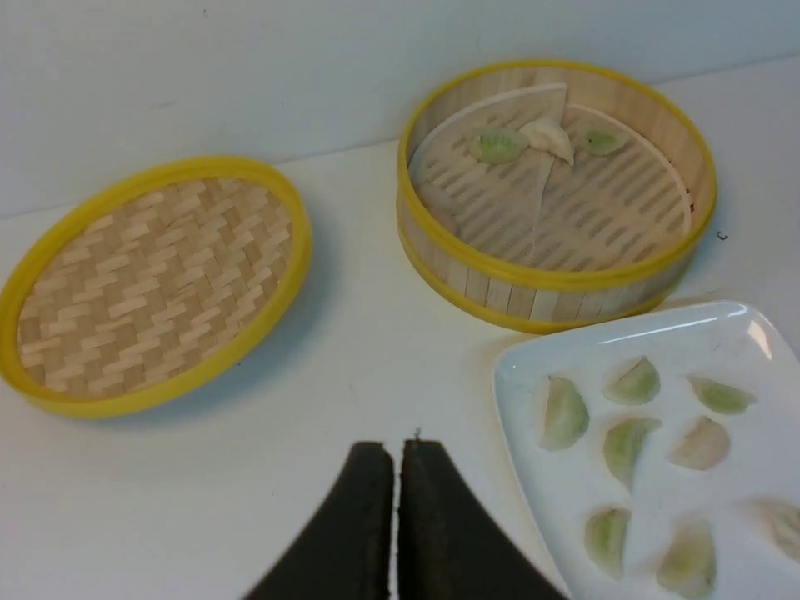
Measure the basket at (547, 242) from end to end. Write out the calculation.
True span ≈ 24.9 cm
Edge pixels: (397, 197), (716, 197)
Apparent span = 716 - 397 = 319 px
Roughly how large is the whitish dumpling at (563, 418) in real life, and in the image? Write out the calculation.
True span ≈ 5.2 cm
Edge pixels: (563, 448), (565, 378)
Apparent span = √((565 - 563)² + (448 - 378)²) = 70 px
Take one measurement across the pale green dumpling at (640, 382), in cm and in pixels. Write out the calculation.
True span ≈ 4.0 cm
Edge pixels: (616, 402), (656, 370)
Apparent span = √((656 - 616)² + (402 - 370)²) = 51 px
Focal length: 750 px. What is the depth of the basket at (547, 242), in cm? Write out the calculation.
Distance = focal length · true span / apparent span = 750 · 24.9 / 319 = 58.5 cm
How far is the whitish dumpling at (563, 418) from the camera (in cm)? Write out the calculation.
Distance = focal length · true span / apparent span = 750 · 5.2 / 70 = 55.7 cm
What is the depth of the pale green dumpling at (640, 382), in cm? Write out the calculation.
Distance = focal length · true span / apparent span = 750 · 4.0 / 51 = 58.8 cm
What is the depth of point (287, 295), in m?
0.531
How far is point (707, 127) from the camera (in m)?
0.734
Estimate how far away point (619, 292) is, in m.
0.571
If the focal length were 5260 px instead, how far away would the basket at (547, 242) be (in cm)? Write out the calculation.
Distance = focal length · true span / apparent span = 5260 · 24.9 / 319 = 410.6 cm
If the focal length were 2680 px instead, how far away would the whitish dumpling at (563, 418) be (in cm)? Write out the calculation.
Distance = focal length · true span / apparent span = 2680 · 5.2 / 70 = 199.1 cm
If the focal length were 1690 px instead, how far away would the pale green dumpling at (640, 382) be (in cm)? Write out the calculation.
Distance = focal length · true span / apparent span = 1690 · 4.0 / 51 = 132.5 cm
